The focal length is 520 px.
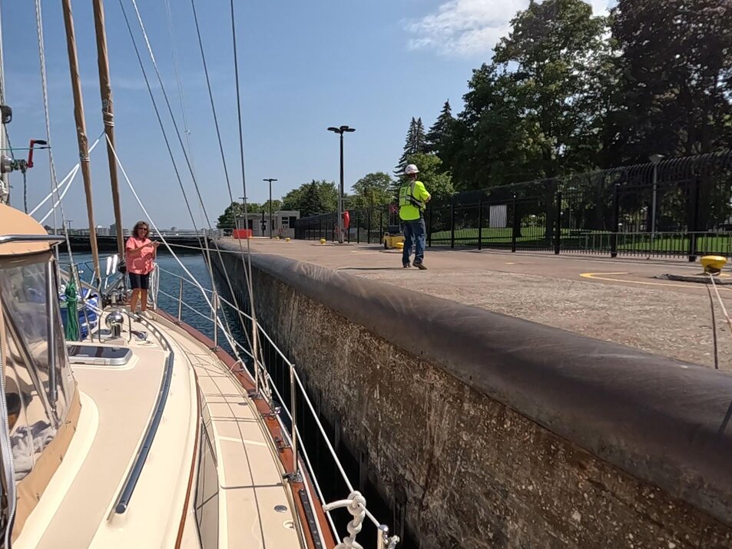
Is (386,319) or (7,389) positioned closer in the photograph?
(7,389)

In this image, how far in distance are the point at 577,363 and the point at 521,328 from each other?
1.83 ft

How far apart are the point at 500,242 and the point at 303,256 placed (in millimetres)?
8242

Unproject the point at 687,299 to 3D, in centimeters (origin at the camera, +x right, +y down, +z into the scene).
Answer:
(312, 24, 507)

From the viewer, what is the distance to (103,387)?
302 centimetres

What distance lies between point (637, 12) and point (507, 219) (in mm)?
16744

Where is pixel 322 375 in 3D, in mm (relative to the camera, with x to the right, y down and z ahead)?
(-530, 1226, 6221)

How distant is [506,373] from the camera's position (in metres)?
2.55

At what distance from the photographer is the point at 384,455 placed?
13.5ft

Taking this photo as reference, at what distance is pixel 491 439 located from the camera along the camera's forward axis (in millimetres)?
2804

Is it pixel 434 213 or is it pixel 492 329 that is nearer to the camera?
pixel 492 329

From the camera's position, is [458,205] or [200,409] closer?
[200,409]

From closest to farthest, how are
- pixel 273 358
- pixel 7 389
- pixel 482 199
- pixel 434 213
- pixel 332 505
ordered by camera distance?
pixel 7 389
pixel 332 505
pixel 273 358
pixel 482 199
pixel 434 213

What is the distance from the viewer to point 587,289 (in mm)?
5975

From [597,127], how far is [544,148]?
3528 millimetres

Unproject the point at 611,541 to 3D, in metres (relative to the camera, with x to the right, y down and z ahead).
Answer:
(0.97, 1.06, 2.05)

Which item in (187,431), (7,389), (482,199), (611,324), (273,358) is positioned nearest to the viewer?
(7,389)

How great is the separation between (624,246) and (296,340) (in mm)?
10813

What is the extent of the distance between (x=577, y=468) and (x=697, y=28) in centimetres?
2975

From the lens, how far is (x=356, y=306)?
469 cm

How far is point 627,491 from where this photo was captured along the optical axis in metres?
2.01

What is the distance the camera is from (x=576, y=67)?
30.2m

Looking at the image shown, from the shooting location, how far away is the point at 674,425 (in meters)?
1.73
